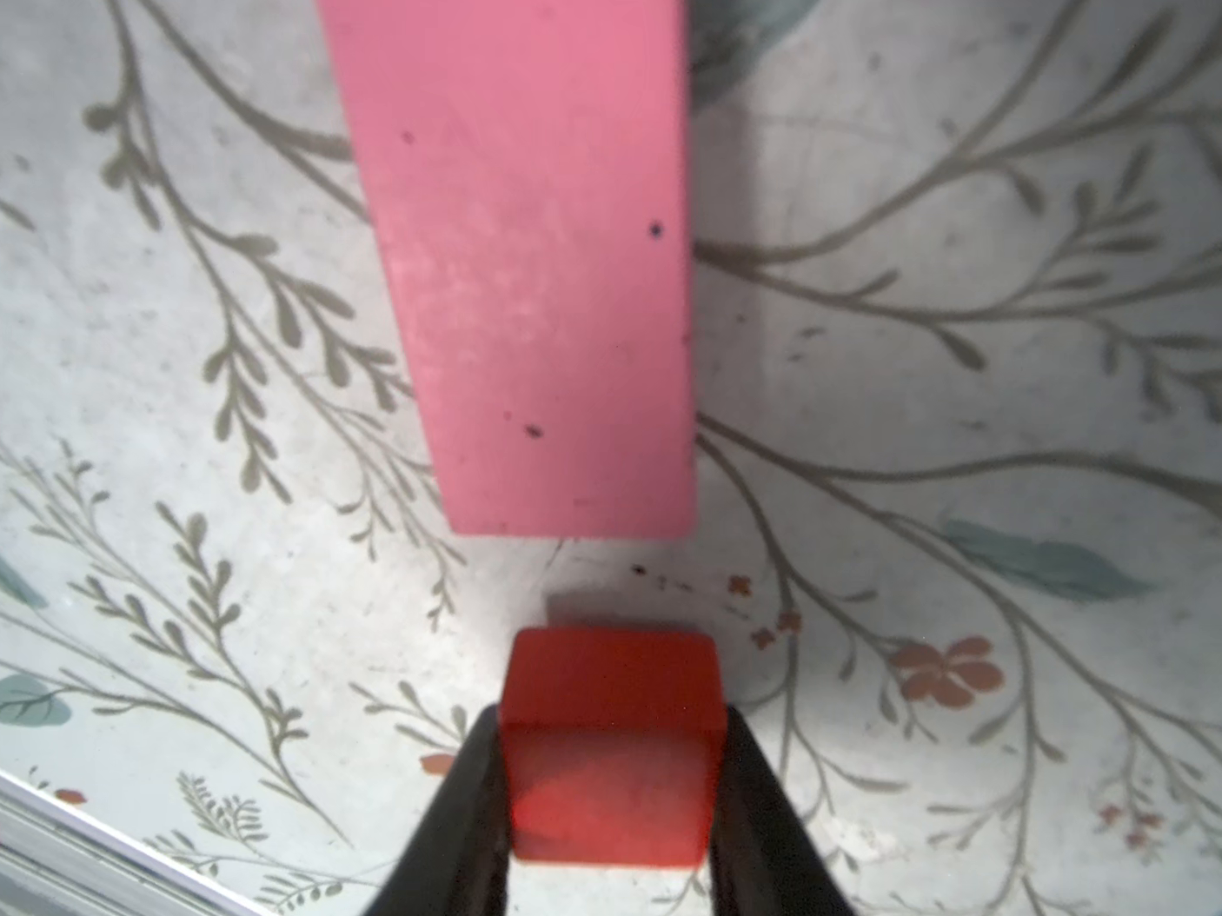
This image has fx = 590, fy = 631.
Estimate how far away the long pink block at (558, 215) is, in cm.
5.2
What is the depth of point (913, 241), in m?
0.061
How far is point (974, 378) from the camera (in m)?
0.067
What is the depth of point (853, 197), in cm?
6.0
